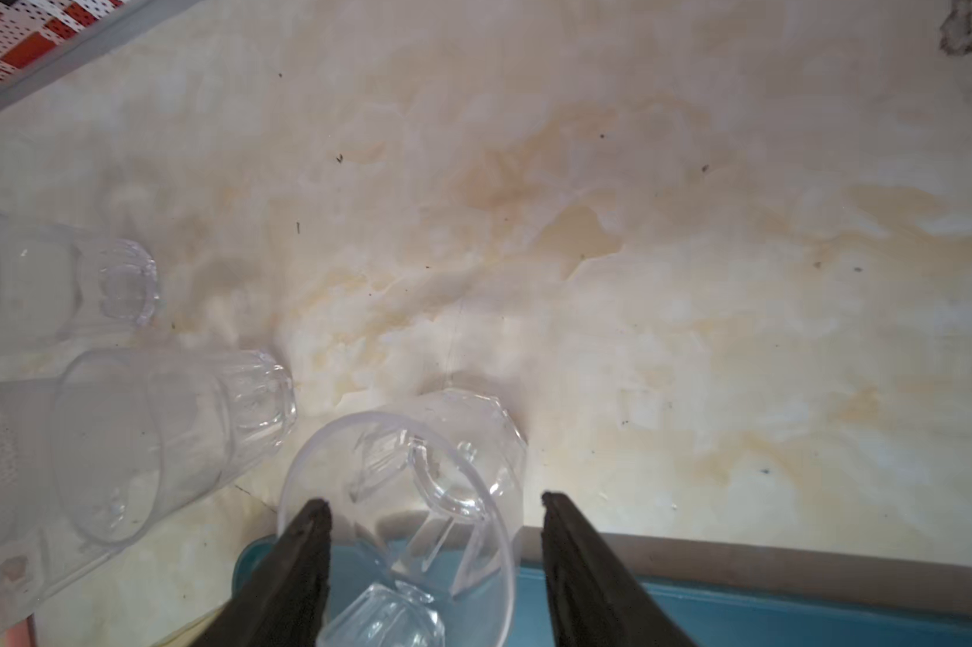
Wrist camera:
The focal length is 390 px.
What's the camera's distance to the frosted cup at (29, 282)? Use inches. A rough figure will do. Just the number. 9
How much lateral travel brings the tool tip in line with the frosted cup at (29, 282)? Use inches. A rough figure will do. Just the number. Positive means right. -9
